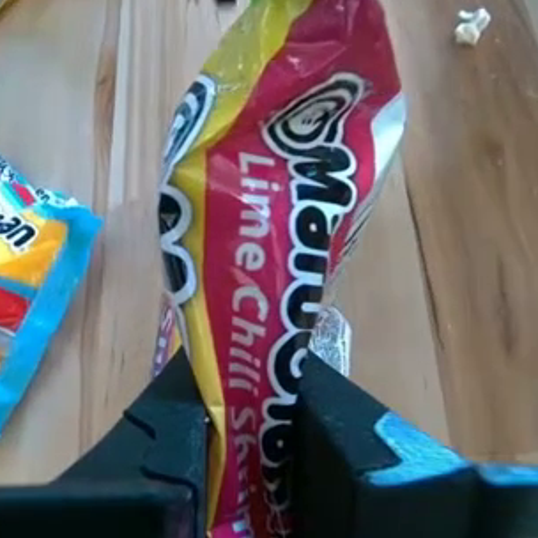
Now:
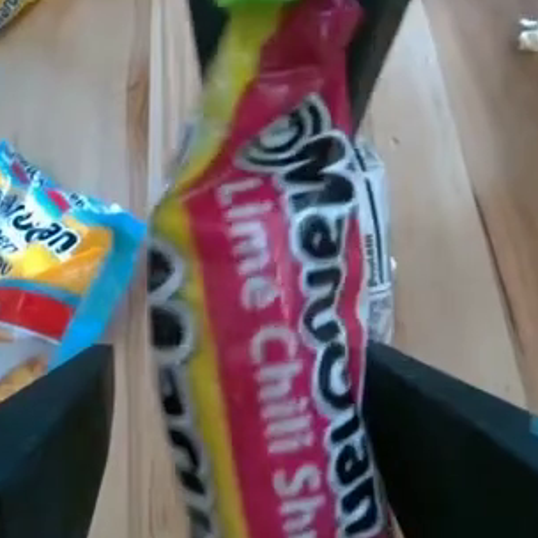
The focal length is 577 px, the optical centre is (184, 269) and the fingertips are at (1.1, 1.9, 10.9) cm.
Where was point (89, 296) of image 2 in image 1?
[43, 289]
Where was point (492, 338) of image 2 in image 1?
[415, 332]
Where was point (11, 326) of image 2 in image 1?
out of view
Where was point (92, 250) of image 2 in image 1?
[48, 244]
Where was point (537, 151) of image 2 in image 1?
[467, 145]
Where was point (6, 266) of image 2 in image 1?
out of view
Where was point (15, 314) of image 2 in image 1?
out of view
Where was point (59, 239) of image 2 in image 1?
[17, 233]
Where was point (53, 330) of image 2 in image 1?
[9, 321]
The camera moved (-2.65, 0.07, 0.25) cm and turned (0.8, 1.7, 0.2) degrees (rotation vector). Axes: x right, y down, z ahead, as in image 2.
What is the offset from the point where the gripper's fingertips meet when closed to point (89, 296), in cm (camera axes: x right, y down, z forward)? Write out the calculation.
Same point in image 1: (43, 289)
Lens distortion: small
With the camera's turn undone = (43, 289) rotated by (-0.8, -1.7, -0.2) degrees = (25, 298)
Disparity in x = 25 - 89 = -64 px
Pixels from centre = 25 - 184 = -159 px
Depth = (focal length * move right - pixels from centre * move ahead) / disparity = (577 * (-2.65) - (-159) * 0.25) / (-64) = (-1529.05 - (-39.75)) / (-64) = -1489.3 / (-64) = 23.3 cm
Right of the camera = (x - centre x) * depth / focal length = (89 - 184) * 23.3 / 577 = -3.8 cm
Down from the camera = (y - centre y) * depth / focal length = (296 - 269) * 23.3 / 577 = 1.1 cm
Offset = (right, down, depth) - fingertips = (-3.8, 1.1, 23.3) - (1.1, 1.9, 10.9) = (-4.9, -0.8, 12.4) cm
Between the fingers? no
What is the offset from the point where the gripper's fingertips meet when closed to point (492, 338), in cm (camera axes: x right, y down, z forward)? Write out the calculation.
Same point in image 1: (415, 332)
Lens distortion: small
With the camera's turn undone = (415, 332) rotated by (-0.8, -1.7, -0.2) degrees = (396, 339)
Disparity in x = 396 - 492 = -96 px
Pixels from centre = 396 - 184 = 212 px
Depth = (focal length * move right - pixels from centre * move ahead) / disparity = (577 * (-2.65) - 212 * 0.25) / (-96) = (-1529.05 - 53) / (-96) = -1582.05 / (-96) = 16.5 cm
Right of the camera = (x - centre x) * depth / focal length = (492 - 184) * 16.5 / 577 = 8.8 cm
Down from the camera = (y - centre y) * depth / focal length = (338 - 269) * 16.5 / 577 = 2.0 cm
Offset = (right, down, depth) - fingertips = (8.8, 2.0, 16.5) - (1.1, 1.9, 10.9) = (7.7, 0.1, 5.6) cm
Between the fingers? no
